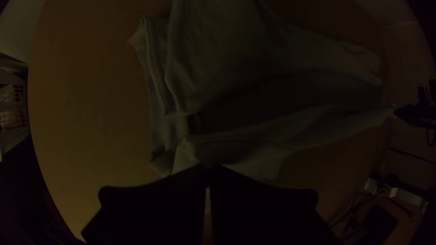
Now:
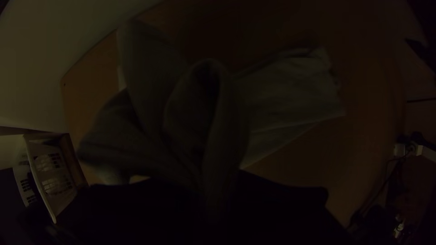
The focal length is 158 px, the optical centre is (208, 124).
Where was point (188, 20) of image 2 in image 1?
out of view
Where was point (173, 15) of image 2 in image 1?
out of view
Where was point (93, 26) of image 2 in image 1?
out of view
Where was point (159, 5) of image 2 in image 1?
out of view
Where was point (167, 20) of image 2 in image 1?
out of view
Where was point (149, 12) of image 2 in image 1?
out of view
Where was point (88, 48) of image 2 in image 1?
out of view
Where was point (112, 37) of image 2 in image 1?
out of view
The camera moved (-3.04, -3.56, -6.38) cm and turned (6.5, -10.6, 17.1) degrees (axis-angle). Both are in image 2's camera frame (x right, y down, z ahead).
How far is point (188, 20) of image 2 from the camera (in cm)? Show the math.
In image 1: out of view, so can't triangulate
Estimated depth ≈ 28.4 cm
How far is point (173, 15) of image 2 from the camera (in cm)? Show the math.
In image 1: out of view, so can't triangulate
Estimated depth ≈ 28.7 cm
